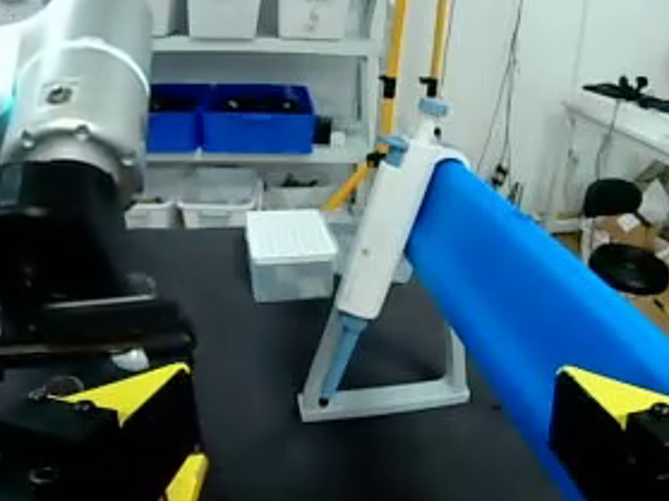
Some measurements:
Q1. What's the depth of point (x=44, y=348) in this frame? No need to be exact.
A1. Roughly 22 centimeters

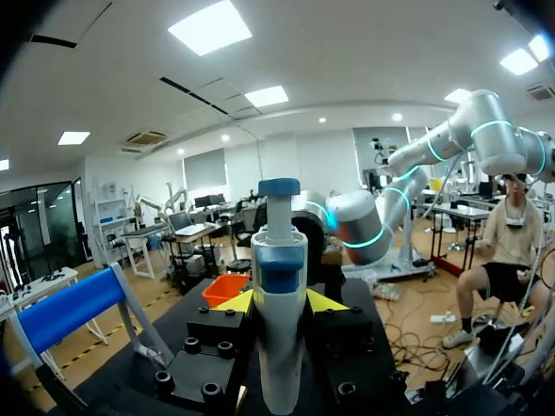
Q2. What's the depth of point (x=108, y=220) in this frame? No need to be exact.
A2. Roughly 323 centimeters

